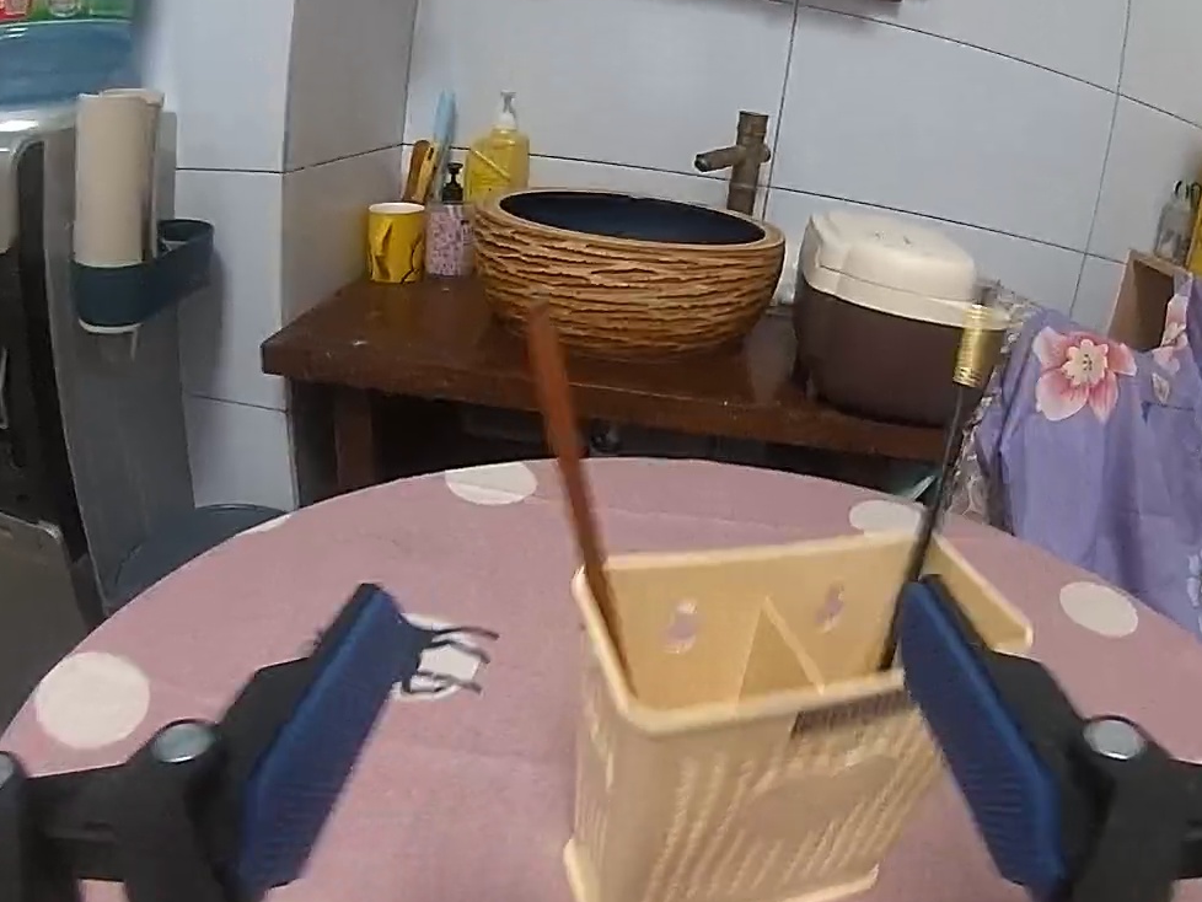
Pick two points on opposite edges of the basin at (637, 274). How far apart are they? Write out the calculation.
True size ≈ 34.4 cm
Edges: (475, 256), (772, 293)
Apparent size = √((772 - 475)² + (293 - 256)²) = 299 px
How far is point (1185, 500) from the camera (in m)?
0.79
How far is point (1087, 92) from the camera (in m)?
1.07
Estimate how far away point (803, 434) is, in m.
0.79
